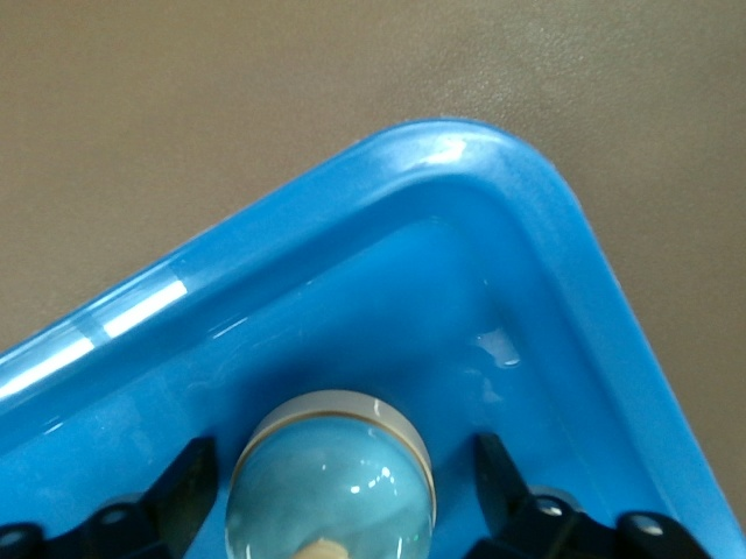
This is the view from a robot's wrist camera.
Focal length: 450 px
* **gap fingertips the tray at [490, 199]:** 4 inches.
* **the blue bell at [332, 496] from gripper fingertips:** 2 inches.
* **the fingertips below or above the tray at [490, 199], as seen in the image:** Below.
